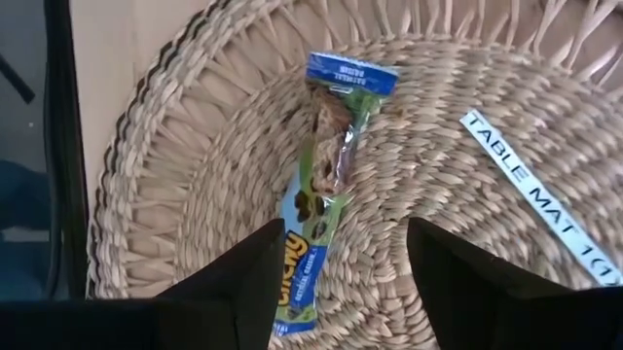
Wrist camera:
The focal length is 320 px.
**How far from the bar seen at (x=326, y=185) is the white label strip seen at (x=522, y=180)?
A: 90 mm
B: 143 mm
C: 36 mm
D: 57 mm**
A

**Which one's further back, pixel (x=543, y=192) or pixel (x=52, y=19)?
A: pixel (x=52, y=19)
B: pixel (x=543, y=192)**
A

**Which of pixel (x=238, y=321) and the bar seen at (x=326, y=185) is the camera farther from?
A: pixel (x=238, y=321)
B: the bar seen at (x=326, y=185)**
B

